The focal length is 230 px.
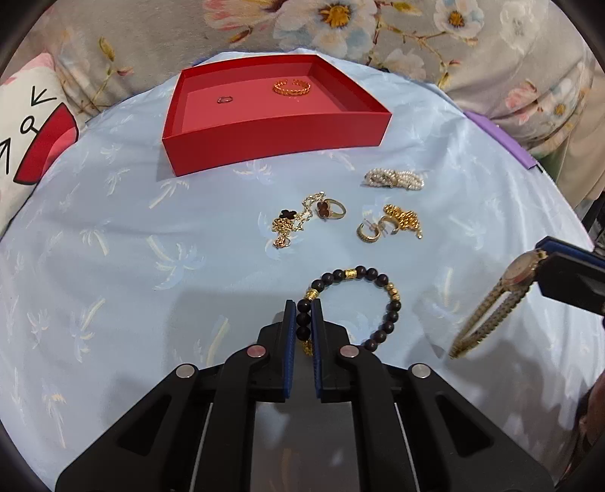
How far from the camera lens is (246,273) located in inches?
5.75

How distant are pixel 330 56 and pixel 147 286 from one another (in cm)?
50.6

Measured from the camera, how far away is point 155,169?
0.694 feet

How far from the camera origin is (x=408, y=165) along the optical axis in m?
0.241

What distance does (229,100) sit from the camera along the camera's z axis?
11.38 inches

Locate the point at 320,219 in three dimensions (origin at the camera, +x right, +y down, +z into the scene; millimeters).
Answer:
(14, -20, 179)

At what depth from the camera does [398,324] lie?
131mm

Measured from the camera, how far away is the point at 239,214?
17.7 centimetres

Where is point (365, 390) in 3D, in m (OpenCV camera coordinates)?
(0.019, 0.043, 0.058)

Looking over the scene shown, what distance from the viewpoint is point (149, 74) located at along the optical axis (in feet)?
1.017

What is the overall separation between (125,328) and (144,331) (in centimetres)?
1.6

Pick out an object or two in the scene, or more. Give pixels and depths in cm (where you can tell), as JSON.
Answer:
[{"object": "red tray", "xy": [272, 142], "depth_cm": 21.1}, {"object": "small ring", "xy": [224, 99]}, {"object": "watch", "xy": [492, 307]}, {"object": "pearl bracelet", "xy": [393, 179]}, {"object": "gold bangle", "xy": [292, 88]}, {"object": "chain", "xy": [408, 219]}]

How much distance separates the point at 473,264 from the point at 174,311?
0.765 ft

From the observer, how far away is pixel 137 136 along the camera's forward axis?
0.818 feet

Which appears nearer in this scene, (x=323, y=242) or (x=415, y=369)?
(x=415, y=369)

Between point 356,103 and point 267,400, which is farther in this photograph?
point 356,103

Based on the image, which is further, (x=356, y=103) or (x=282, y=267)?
(x=356, y=103)

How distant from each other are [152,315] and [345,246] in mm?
140
